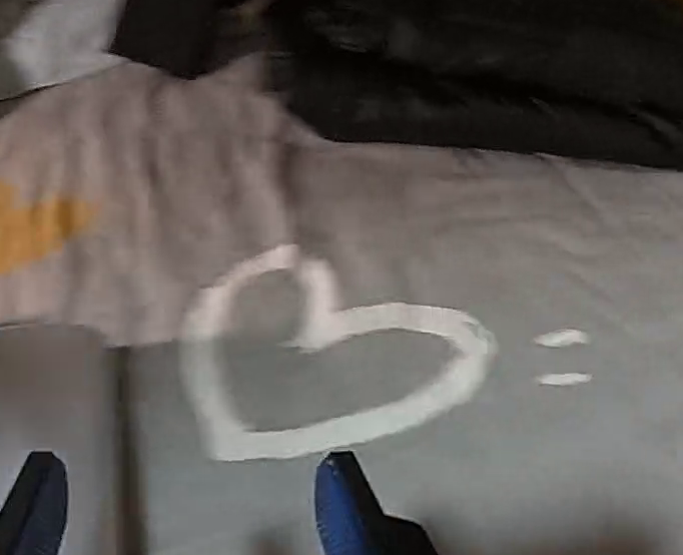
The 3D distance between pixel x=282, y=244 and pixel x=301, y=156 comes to 0.08 m.
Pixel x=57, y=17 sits 0.50 m from the camera.
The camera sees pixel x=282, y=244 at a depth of 0.31 m.
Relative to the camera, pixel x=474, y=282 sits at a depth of 0.28 m.
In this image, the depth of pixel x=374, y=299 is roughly 0.28 m.
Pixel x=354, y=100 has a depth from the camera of 0.34 m.
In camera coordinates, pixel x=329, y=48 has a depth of 0.33 m.
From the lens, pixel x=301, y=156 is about 0.37 m away.
